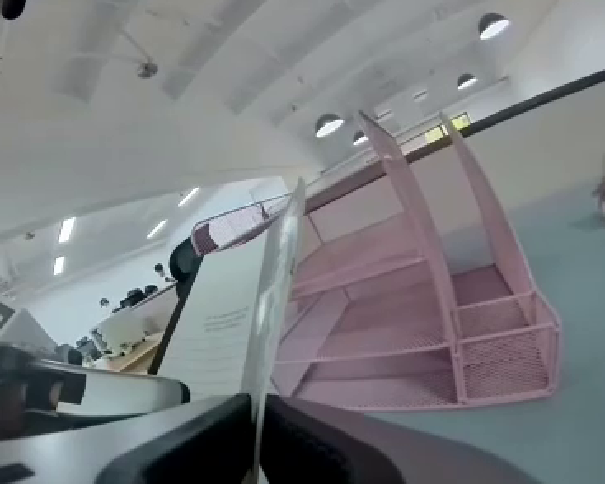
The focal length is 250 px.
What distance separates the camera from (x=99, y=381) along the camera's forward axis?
0.345ft

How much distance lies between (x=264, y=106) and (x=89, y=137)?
120.00 inches

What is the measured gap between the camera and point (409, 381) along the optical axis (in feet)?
0.85

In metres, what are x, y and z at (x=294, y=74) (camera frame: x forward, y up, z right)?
(3.942, 2.869, -0.058)

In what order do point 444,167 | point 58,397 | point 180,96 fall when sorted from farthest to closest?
point 180,96, point 444,167, point 58,397

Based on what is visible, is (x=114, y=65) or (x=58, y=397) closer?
(x=58, y=397)

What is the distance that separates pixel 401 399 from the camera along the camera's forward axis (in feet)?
0.78

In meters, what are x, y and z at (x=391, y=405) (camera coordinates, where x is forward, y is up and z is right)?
(0.235, -0.174, 0.103)

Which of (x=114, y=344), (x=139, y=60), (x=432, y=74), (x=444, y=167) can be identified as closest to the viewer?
(x=444, y=167)

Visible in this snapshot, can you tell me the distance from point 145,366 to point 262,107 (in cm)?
460.1

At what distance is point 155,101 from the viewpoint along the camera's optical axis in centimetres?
297.6

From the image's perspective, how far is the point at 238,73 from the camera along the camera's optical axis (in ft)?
11.25

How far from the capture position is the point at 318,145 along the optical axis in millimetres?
5870

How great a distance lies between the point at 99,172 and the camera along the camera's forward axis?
86.33 inches

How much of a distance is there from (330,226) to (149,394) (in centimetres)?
45.9

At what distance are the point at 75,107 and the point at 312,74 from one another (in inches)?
146.38

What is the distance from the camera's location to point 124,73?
2247mm

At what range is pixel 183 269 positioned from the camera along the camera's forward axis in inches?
39.73

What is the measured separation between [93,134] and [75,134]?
217 millimetres

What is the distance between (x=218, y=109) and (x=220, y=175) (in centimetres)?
126.4

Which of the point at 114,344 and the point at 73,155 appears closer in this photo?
the point at 114,344

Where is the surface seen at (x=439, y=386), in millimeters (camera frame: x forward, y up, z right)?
(231, -149, 153)

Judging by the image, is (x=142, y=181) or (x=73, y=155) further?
(x=142, y=181)
